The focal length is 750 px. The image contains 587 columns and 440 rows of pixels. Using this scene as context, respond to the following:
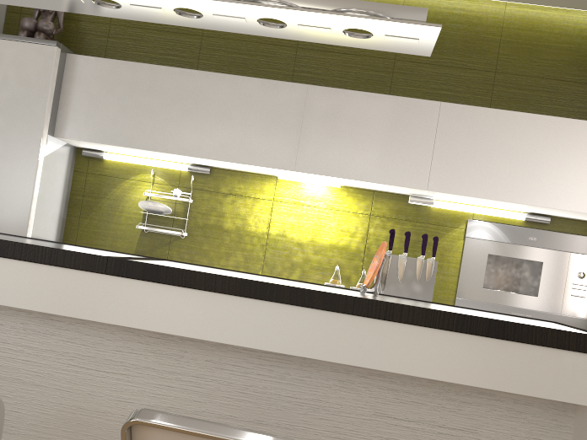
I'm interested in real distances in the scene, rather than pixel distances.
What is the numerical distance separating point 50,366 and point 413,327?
3.87 feet

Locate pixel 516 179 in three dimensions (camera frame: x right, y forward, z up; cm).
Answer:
(105, 358, 19)

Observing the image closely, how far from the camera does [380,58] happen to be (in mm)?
4002

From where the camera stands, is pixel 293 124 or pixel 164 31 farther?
pixel 164 31

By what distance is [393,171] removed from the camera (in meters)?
3.63

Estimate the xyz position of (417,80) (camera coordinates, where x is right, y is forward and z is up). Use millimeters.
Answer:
(650, 3984, 730)

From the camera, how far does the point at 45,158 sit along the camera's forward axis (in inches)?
146

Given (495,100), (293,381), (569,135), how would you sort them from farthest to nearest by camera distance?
(495,100)
(569,135)
(293,381)

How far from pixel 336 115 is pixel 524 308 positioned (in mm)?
1380

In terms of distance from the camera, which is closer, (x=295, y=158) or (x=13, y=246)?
(x=13, y=246)

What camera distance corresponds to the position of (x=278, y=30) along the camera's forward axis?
2.62m

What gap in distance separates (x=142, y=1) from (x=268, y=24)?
17.5 inches

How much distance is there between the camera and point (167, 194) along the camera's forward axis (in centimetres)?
404

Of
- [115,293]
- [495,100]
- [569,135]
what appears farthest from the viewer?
[495,100]

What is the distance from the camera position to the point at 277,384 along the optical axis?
2.34 metres

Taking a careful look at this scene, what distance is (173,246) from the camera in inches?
158

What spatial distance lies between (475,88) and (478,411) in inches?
83.8

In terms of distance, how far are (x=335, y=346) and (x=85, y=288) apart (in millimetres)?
756

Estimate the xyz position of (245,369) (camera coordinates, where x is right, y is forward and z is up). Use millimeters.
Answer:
(-151, 2348, -474)

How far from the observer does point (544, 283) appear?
386 centimetres

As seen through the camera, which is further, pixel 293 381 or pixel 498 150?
pixel 498 150

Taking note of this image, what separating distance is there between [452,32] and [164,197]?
174 cm

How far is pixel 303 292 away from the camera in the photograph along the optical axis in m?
2.14
